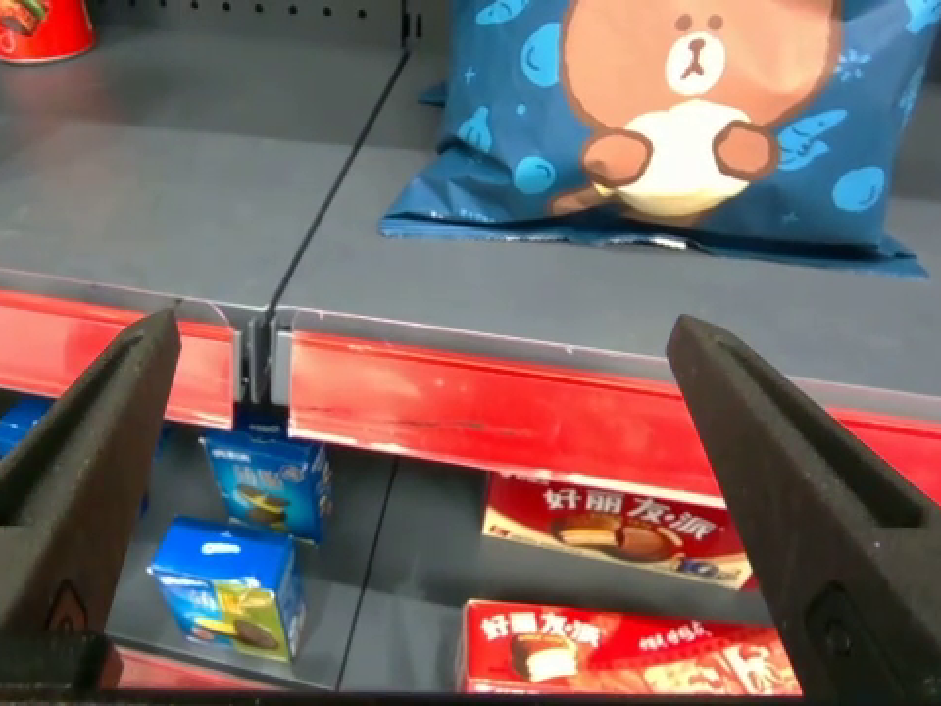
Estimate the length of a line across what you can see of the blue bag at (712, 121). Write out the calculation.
Actual size: about 17.2 cm
Opposite edges: (447, 101), (900, 136)
Apparent size = sqrt((900 - 447)^2 + (136 - 101)^2) = 454 px
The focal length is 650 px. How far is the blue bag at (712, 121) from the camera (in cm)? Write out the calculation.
Distance = focal length * actual size / apparent size = 650 * 17.2 / 454 = 24.6 cm
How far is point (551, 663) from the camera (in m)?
0.456
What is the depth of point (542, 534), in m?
0.605
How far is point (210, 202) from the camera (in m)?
0.301
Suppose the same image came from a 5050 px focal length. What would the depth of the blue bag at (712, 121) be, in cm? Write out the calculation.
Distance = focal length * actual size / apparent size = 5050 * 17.2 / 454 = 191.3 cm
